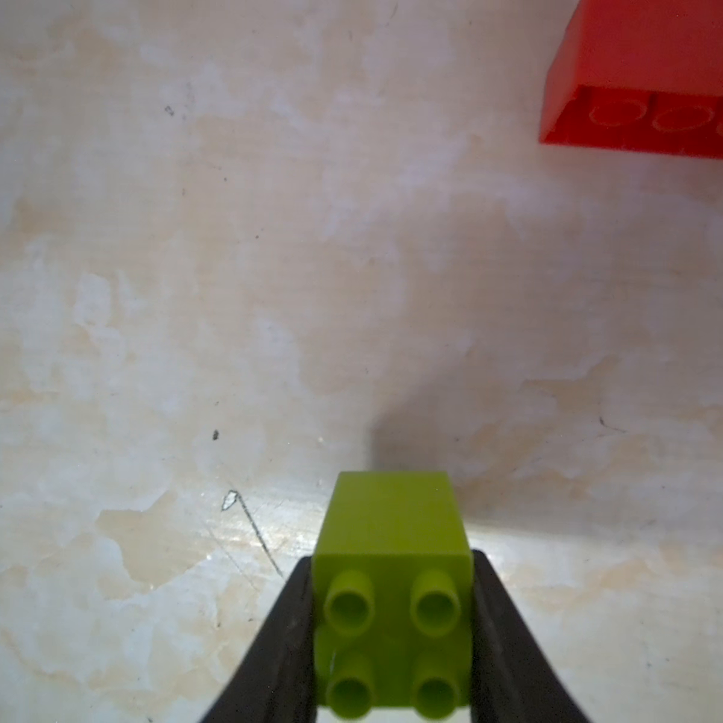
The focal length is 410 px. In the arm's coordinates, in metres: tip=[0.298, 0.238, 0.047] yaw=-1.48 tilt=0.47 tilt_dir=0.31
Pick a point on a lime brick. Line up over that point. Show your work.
Lime brick: at (394, 532)
Where the gripper would land: (396, 578)
Error right in the picture ≈ 0.000 m
Error up in the picture ≈ 0.013 m
Picture right, in the arm's axes = (cos(yaw), sin(yaw)) = (cos(-1.48), sin(-1.48)) = (0.091, -0.996)
Picture up, in the arm's axes = (-sin(yaw), cos(yaw)) = (0.996, 0.091)
Move = error right · picture right + error up · picture up = 0.000 · (0.091, -0.996) + 0.013 · (0.996, 0.091) = (0.013, 0.001) m
Goal = tip + move = (0.298, 0.238) + (0.013, 0.001) = (0.311, 0.239) m
Distance to move = √(0.013² + 0.001²) = 0.013 m
Lined up before moving (within 0.02 m)? 0.013 < 0.02, so yes
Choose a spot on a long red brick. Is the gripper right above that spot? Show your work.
Long red brick: at (720, 69)
Where the gripper would land: (396, 578)
Error right in the picture ≈ 0.073 m
Error up in the picture ≈ 0.110 m
Picture right, in the arm's axes = (cos(yaw), sin(yaw)) = (cos(-1.48), sin(-1.48)) = (0.091, -0.996)
Picture up, in the arm's axes = (-sin(yaw), cos(yaw)) = (0.996, 0.091)
Move = error right · picture right + error up · picture up = 0.073 · (0.091, -0.996) + 0.110 · (0.996, 0.091) = (0.116, -0.063) m
Goal = tip + move = (0.298, 0.238) + (0.116, -0.063) = (0.414, 0.175) m
Distance to move = √(0.116² + (-0.063)²) = 0.132 m
Lined up (within 0.02 m)? 0.132 ≥ 0.02, so no
